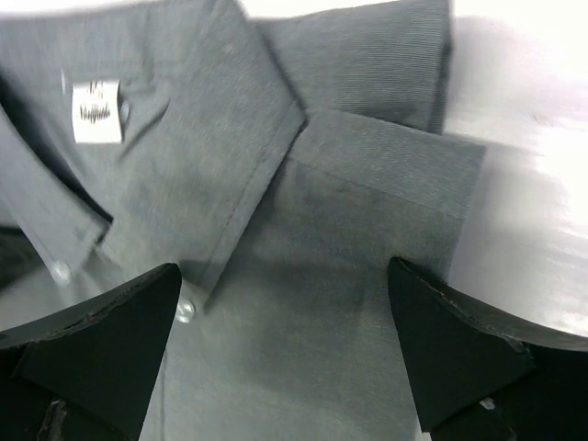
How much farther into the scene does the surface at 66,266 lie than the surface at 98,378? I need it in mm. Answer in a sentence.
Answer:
The depth of the surface at 66,266 exceeds that of the surface at 98,378 by 96 mm.
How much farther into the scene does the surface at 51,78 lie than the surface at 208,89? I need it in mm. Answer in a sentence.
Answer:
The depth of the surface at 51,78 exceeds that of the surface at 208,89 by 34 mm.
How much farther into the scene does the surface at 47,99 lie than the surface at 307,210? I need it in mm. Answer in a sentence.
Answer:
The depth of the surface at 47,99 exceeds that of the surface at 307,210 by 40 mm.
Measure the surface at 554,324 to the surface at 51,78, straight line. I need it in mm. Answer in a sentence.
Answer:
The distance from the surface at 554,324 to the surface at 51,78 is 240 mm.
